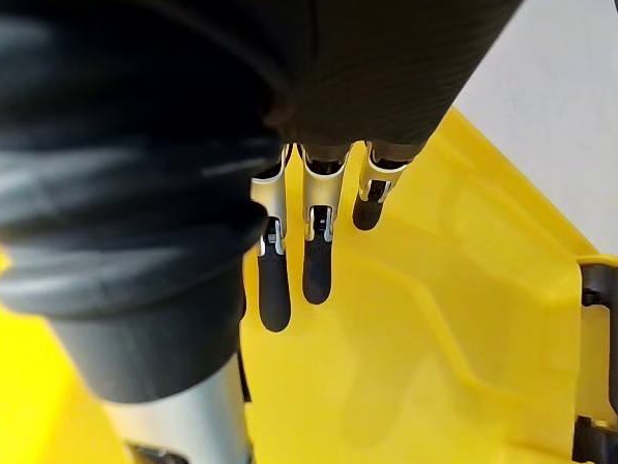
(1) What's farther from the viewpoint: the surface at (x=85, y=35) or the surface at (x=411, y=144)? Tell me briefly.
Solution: The farther one is the surface at (x=411, y=144).
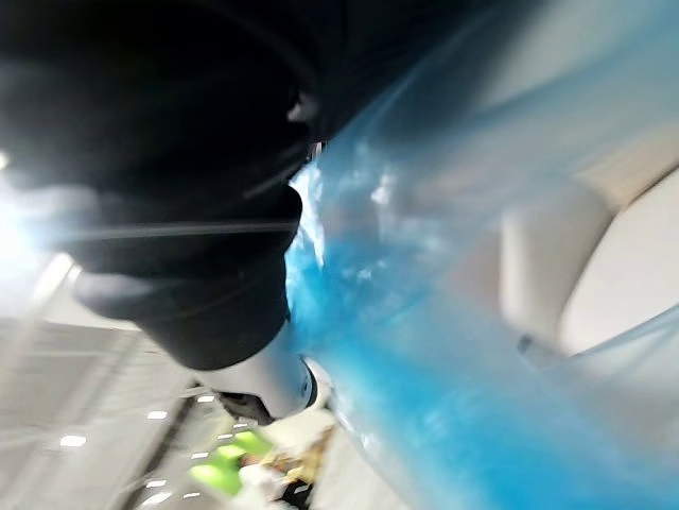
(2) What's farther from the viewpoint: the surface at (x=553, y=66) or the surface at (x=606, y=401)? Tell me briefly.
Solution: The farther one is the surface at (x=606, y=401).
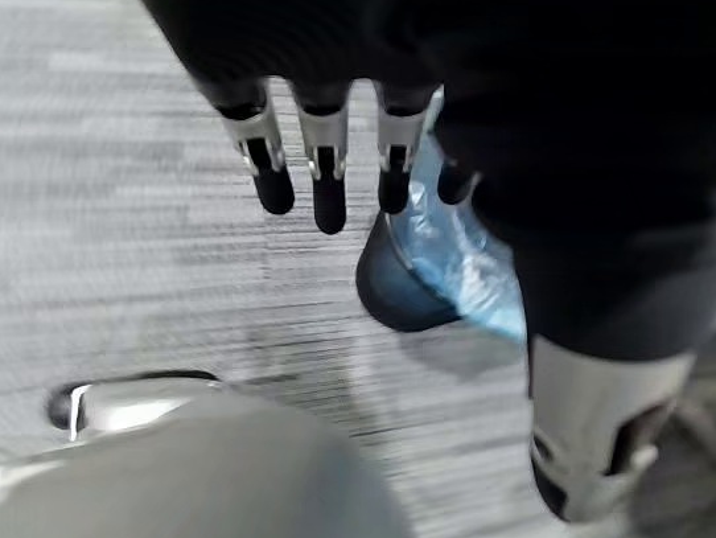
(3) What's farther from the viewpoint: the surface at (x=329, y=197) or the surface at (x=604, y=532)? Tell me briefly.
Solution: The farther one is the surface at (x=604, y=532).
